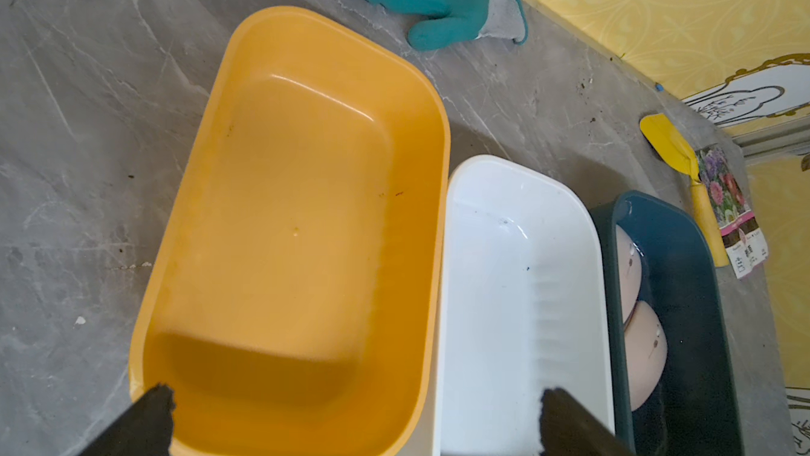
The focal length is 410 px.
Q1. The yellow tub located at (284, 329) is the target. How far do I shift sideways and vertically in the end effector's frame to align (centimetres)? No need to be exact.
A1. It's 4 centimetres to the left and 12 centimetres down.

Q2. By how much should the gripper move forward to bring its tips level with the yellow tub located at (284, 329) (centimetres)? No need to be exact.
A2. Estimated 14 centimetres.

